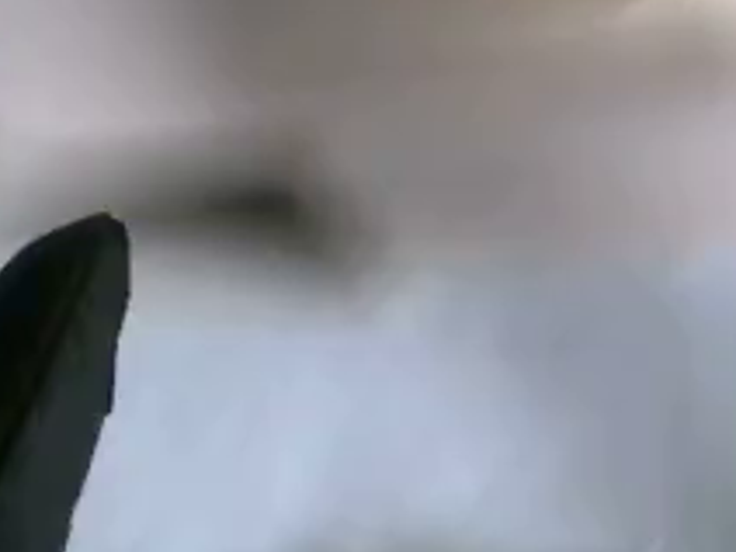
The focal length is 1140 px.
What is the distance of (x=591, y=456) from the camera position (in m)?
0.643

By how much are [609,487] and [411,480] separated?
12.1cm

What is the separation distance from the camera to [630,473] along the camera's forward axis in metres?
0.634

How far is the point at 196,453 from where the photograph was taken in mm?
749

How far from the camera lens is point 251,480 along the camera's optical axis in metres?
0.731

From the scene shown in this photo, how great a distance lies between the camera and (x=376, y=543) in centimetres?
69.5

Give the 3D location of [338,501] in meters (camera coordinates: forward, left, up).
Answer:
(0.706, 0.017, -0.139)

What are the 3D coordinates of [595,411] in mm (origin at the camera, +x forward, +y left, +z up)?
(644, -131, -78)

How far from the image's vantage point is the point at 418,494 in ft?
2.247

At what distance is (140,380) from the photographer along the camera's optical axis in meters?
0.770

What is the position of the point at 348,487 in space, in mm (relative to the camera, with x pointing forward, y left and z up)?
(704, 10, -130)

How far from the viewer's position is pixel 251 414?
0.734 metres

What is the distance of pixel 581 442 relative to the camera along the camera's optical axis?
0.646 metres
